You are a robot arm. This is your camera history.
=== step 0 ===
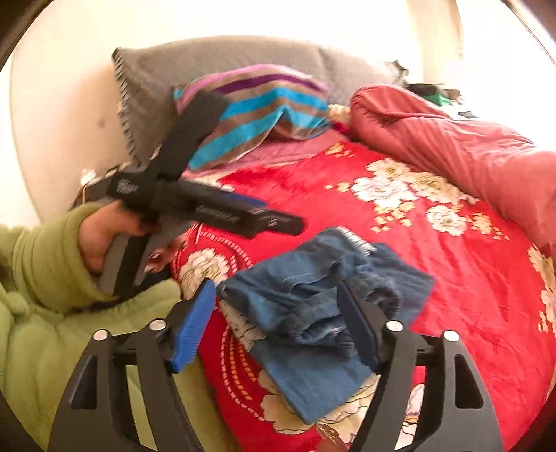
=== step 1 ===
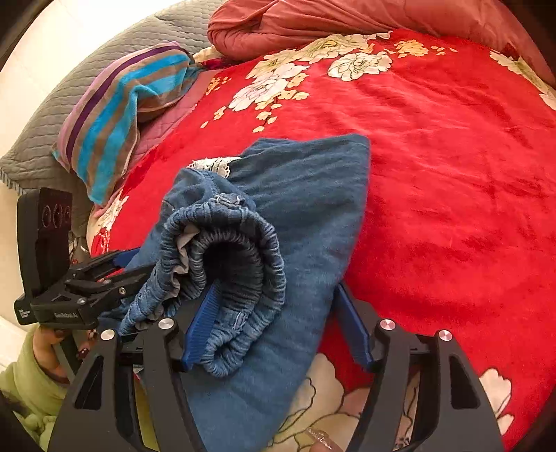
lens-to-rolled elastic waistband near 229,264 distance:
107 mm
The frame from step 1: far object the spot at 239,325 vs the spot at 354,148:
the spot at 354,148
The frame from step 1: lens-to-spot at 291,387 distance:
82 mm
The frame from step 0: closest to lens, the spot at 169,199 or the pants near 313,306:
the spot at 169,199
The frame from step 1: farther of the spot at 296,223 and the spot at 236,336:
the spot at 296,223
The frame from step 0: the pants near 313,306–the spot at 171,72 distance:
963 mm
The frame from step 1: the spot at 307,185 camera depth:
127 mm
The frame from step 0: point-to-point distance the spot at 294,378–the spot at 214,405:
106 mm
